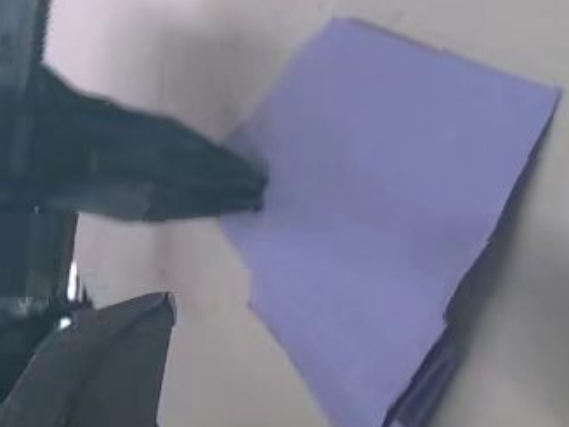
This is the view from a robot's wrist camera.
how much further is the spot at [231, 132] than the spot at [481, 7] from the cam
About 10.1 centimeters

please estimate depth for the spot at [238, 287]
About 22.0 centimeters

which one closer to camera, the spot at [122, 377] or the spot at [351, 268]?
The spot at [122, 377]

